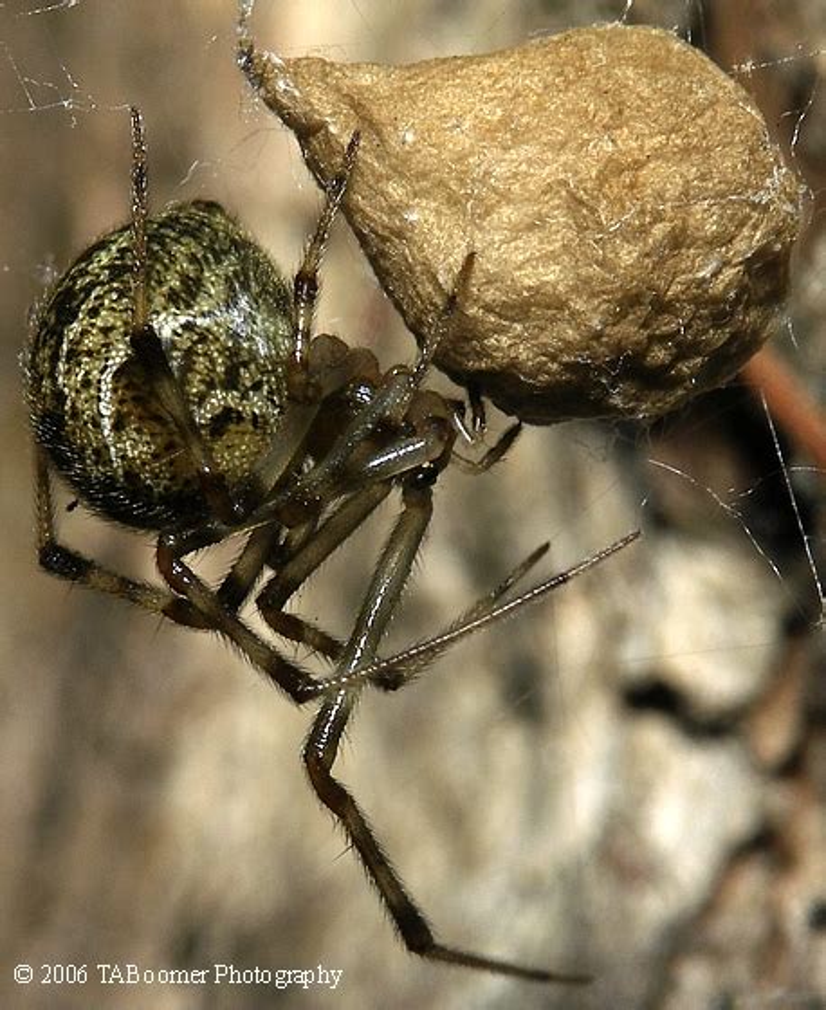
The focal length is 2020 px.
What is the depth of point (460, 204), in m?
0.03
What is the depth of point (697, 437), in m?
0.04
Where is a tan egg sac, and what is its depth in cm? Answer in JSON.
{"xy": [559, 210], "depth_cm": 2.9}
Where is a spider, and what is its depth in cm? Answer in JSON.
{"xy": [255, 462], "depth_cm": 3.3}
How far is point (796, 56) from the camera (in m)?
0.04
